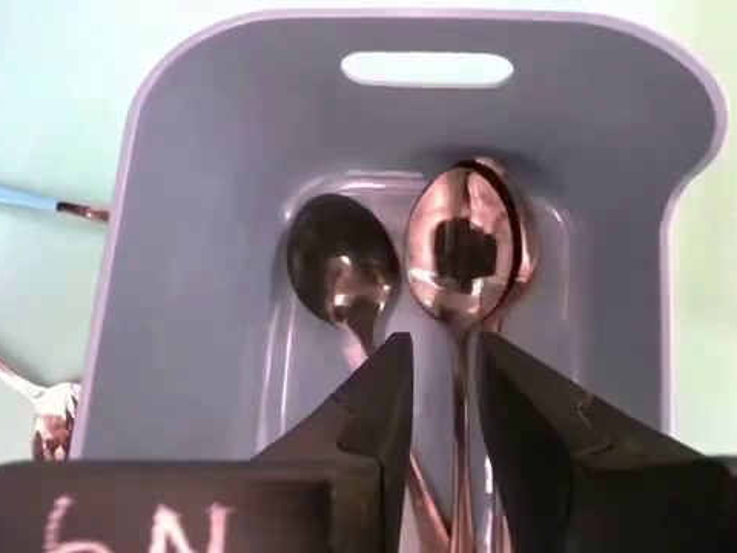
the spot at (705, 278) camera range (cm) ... 17.5
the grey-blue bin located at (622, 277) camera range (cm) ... 15.3
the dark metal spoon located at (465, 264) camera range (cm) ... 16.1
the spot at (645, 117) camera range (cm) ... 12.3
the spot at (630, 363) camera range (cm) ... 14.2
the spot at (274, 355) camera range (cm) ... 19.0
